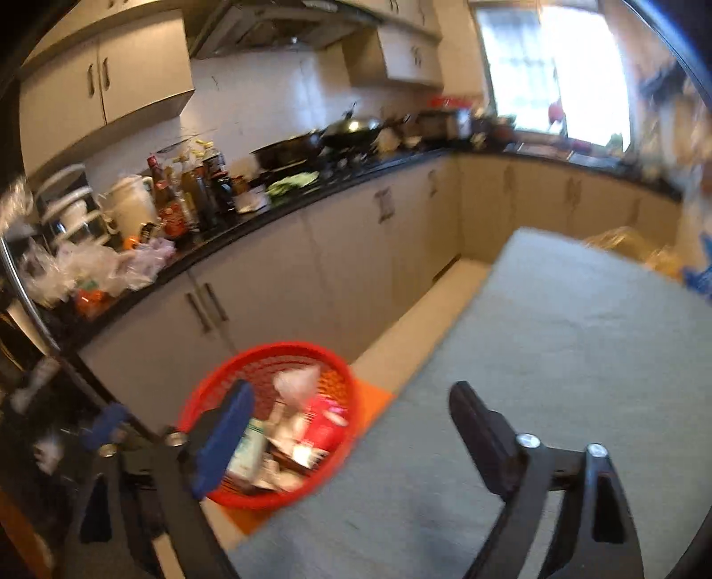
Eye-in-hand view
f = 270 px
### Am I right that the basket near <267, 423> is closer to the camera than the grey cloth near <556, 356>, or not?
no

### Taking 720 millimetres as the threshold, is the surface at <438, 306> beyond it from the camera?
yes

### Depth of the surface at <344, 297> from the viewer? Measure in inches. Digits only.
41.4

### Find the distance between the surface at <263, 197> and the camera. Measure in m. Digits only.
0.738

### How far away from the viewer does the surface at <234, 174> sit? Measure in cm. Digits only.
106.0

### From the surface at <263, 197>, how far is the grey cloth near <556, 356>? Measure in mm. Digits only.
797

